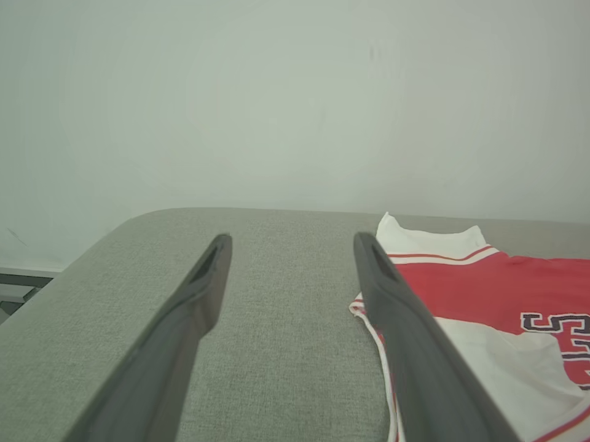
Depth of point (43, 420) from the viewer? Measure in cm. Approx. 19.4 centimeters
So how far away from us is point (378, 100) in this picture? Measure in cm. Approx. 57.2 centimeters
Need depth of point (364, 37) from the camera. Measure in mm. Approx. 534 millimeters
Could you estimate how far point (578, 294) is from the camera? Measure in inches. Approx. 11.5 inches
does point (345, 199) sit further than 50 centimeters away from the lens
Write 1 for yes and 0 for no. 1
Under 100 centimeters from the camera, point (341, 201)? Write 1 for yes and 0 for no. 1
